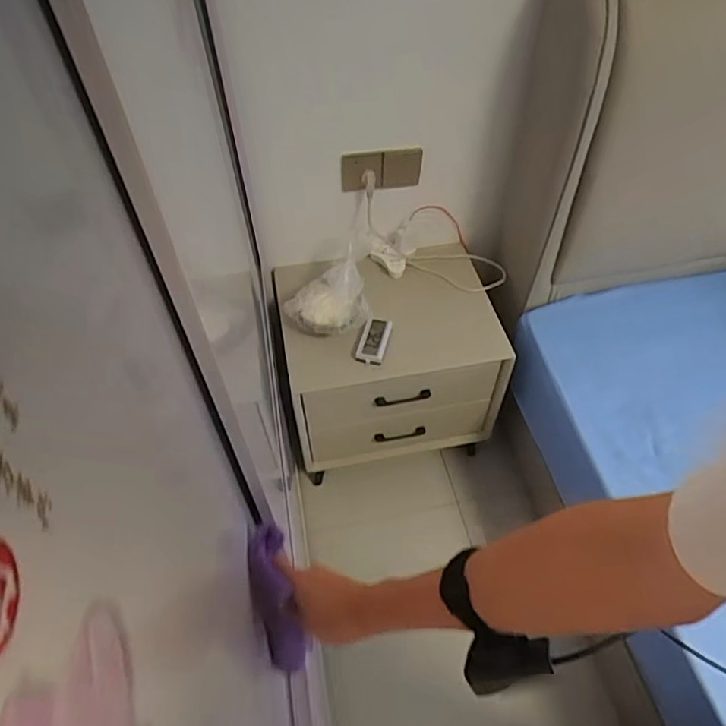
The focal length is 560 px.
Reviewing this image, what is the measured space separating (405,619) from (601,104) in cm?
95.1

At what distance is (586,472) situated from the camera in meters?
1.073

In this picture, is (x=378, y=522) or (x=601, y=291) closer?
(x=601, y=291)

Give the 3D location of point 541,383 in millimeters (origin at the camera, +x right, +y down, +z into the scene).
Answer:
(365, 41, 1145)

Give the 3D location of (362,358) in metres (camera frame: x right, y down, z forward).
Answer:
(-0.001, -0.010, 1.164)

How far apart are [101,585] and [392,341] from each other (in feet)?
2.482

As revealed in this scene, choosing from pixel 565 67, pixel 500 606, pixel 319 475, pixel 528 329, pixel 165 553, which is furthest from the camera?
pixel 319 475

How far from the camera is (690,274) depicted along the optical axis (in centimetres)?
132.4

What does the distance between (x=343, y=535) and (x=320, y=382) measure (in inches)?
19.98

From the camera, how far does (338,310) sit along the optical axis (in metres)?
1.164

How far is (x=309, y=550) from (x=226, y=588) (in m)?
0.883

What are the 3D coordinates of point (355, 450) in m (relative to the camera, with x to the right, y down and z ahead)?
(-0.020, 0.215, 1.373)

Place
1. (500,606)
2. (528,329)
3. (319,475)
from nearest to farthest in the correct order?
(500,606), (528,329), (319,475)

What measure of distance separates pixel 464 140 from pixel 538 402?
58.1 centimetres

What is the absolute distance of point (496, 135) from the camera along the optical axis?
4.025 feet

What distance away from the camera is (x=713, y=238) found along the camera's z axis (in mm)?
1285

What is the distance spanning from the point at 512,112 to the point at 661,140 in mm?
308

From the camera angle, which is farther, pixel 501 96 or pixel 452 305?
pixel 452 305

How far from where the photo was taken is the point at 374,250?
1314 millimetres

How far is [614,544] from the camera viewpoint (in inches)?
14.84

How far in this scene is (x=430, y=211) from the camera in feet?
4.332

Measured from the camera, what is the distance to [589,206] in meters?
1.183
